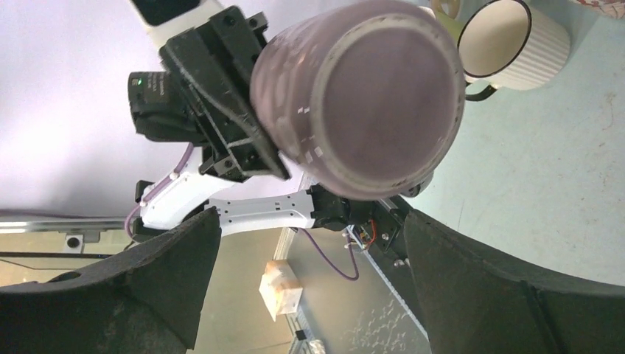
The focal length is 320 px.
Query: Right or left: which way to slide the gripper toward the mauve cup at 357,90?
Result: right
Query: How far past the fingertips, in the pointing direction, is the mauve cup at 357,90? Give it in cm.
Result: 1.9 centimeters
